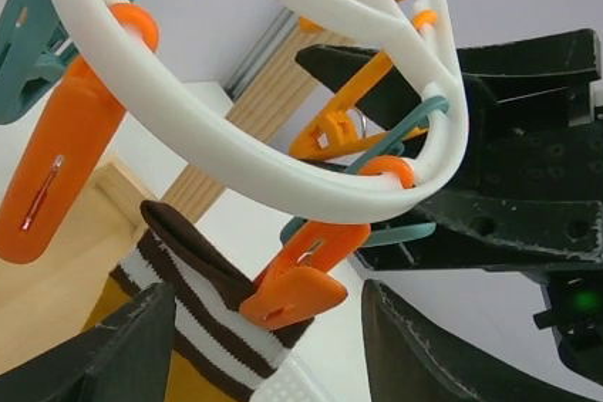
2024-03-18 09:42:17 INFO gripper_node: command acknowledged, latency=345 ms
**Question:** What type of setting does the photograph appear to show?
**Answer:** The photograph appears to show an indoor setting with plain, pale walls.

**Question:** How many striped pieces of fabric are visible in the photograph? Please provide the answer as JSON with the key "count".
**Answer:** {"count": 1}

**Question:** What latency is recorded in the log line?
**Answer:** 345 ms

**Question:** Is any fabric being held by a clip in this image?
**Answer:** Yes, a piece of fabric is held by a clip.

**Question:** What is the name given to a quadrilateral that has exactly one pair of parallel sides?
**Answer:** Such a quadrilateral is called a trapezoid, or a trapezium in British usage.

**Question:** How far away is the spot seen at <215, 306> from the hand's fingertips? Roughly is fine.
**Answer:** 4 cm

